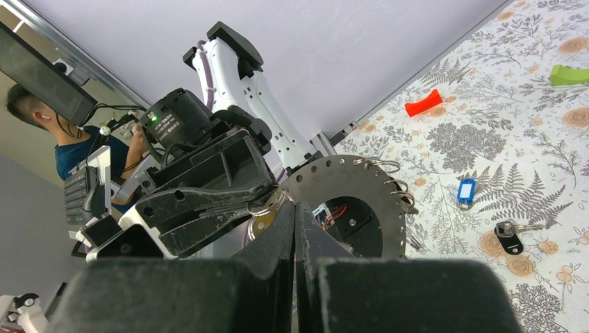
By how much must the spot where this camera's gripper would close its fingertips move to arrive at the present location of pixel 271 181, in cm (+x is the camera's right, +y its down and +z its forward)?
(-1.3, -1.2, 1.8)

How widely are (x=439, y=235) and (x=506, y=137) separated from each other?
0.678 feet

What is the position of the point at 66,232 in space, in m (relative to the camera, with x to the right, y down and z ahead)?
(-1.673, 0.456, 2.151)

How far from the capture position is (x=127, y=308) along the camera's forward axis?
0.03 metres

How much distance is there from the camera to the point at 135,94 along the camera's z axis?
751 mm

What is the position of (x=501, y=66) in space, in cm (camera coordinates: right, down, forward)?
(41.8, -21.2, 61.0)

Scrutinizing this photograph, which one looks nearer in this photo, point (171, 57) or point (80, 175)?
point (80, 175)

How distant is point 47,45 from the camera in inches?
26.06

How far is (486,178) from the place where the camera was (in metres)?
0.48

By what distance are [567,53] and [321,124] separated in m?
0.56

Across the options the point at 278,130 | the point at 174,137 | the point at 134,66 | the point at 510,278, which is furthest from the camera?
the point at 134,66

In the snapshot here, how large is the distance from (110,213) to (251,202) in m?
0.52

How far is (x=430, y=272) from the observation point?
33 millimetres

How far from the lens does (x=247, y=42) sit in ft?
1.83

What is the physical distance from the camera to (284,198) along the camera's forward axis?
17.5cm

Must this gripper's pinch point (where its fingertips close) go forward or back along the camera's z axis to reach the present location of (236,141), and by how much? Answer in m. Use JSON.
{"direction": "forward", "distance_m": 0.078}

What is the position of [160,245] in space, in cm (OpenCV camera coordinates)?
(-11.7, 6.5, 25.5)

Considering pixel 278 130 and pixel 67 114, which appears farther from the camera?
pixel 67 114

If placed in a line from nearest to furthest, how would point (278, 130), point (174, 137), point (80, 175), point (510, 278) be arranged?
point (174, 137) < point (510, 278) < point (278, 130) < point (80, 175)

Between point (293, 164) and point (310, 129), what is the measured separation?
352 millimetres

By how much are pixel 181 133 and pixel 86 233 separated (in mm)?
118

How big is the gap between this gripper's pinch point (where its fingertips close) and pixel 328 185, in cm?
3.7

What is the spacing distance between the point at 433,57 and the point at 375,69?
0.18m

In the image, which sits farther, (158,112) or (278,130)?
(278,130)

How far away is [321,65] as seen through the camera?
0.81 metres

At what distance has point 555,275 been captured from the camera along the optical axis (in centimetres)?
35.1

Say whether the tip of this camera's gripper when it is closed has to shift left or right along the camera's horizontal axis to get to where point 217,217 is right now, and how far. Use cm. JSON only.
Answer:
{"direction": "left", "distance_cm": 5.2}
